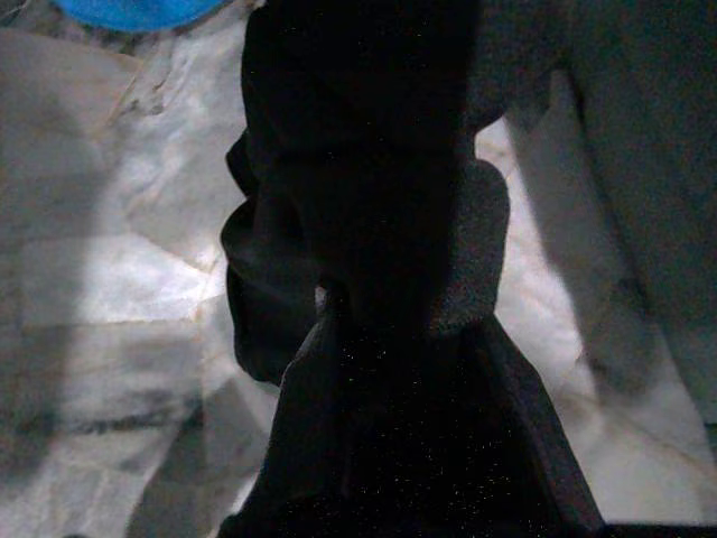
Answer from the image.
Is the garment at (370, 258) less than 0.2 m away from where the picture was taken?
yes

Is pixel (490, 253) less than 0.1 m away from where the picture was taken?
yes

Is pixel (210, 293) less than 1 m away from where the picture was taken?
yes

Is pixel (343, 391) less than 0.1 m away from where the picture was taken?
yes

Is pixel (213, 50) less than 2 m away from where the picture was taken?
yes

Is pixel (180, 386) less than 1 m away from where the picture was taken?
yes

